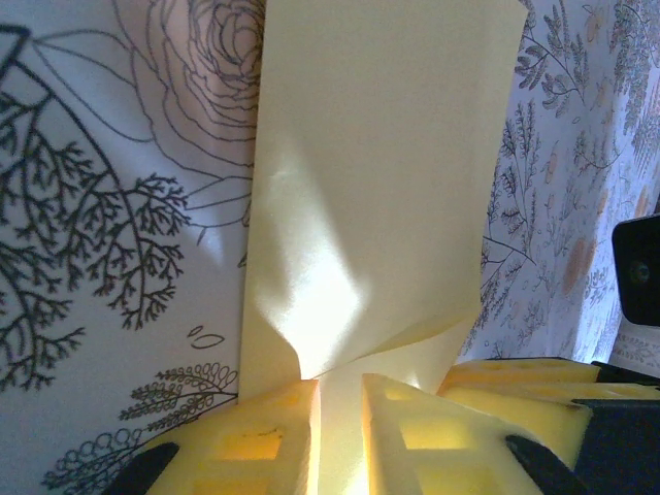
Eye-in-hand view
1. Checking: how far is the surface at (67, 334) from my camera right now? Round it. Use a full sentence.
From the lens, the surface at (67, 334) is about 5 cm away.
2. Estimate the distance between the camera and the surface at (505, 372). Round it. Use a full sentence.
Measured from the camera, the surface at (505, 372) is 14 cm away.
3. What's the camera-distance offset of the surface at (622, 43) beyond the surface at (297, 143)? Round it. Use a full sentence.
Along the optical axis, the surface at (622, 43) is offset behind the surface at (297, 143) by 14 cm.
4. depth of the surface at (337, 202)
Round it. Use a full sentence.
The camera depth at the surface at (337, 202) is 9 cm.
